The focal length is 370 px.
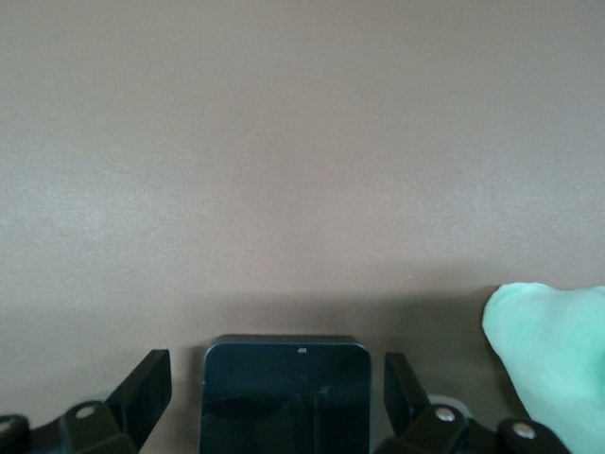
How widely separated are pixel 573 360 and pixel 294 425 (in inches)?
4.34

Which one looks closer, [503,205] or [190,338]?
[190,338]

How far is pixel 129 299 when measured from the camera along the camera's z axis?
6.53 inches

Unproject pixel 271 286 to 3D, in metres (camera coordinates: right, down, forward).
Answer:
(-0.016, 0.027, 0.174)

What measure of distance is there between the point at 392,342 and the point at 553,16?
0.206 meters

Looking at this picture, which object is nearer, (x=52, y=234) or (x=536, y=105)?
(x=52, y=234)

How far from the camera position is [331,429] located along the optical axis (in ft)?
0.525

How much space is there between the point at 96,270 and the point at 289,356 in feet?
0.315

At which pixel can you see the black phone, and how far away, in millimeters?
(286, 377), 161 millimeters

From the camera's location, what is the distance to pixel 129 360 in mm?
163

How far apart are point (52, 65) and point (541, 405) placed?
0.262m

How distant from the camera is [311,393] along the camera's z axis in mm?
161

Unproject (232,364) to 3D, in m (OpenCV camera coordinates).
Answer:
(-0.032, 0.060, 0.160)

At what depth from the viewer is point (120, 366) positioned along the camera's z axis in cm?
16.2

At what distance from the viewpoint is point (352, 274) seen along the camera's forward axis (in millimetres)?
178

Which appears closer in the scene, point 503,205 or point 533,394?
point 533,394

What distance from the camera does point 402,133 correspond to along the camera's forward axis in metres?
0.190

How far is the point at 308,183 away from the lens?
0.181 m
